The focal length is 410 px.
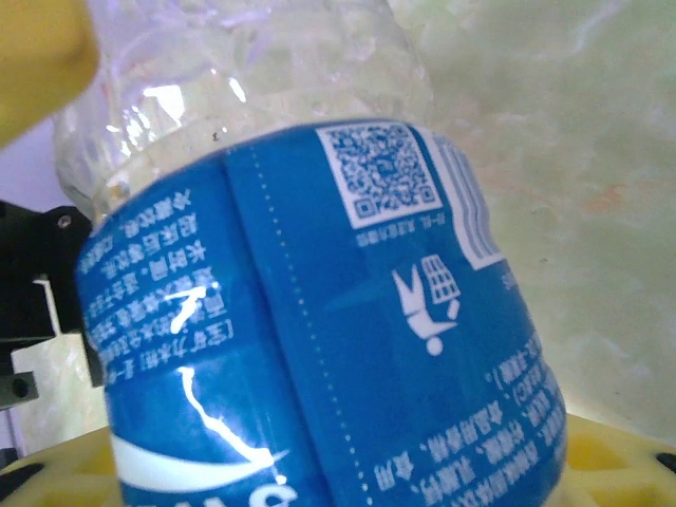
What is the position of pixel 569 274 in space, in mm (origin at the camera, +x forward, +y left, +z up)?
(159, -89, -8)

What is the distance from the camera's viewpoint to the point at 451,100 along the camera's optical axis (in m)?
0.214

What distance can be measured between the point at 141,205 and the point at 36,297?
11.1 cm

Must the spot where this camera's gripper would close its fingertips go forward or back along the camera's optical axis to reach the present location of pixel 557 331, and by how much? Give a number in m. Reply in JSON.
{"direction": "forward", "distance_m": 0.063}

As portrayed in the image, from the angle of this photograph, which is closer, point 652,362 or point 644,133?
point 652,362

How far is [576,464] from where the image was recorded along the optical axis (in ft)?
0.201

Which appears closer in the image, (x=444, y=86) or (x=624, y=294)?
(x=624, y=294)

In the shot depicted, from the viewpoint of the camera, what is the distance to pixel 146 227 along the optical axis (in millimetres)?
50

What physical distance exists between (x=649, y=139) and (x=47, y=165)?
52.8 cm

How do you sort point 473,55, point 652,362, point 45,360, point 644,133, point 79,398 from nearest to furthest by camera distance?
1. point 652,362
2. point 644,133
3. point 473,55
4. point 79,398
5. point 45,360

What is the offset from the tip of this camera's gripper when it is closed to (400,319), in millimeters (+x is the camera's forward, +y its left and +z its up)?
(-44, -5, 29)

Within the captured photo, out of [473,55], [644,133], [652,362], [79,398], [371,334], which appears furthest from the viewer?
[79,398]

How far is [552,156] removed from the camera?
0.578 feet

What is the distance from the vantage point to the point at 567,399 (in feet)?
0.483

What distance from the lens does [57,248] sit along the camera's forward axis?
0.140m

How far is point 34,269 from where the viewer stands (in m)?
0.134

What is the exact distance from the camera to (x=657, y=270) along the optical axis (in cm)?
14.4

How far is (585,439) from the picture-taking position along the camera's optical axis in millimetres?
63

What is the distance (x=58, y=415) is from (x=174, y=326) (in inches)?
15.05

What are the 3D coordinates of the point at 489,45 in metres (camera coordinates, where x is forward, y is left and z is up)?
(0.211, -0.077, 0.108)

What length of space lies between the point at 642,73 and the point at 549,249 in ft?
0.268

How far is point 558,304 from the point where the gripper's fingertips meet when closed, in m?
0.107

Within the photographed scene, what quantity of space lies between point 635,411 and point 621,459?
10.0 centimetres

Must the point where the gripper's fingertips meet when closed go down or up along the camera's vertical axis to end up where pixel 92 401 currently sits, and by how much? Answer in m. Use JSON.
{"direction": "down", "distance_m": 0.078}

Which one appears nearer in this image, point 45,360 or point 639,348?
point 639,348

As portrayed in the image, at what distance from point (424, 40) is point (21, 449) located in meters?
0.454

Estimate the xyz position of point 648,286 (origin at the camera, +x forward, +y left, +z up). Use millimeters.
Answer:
(144, -109, -12)
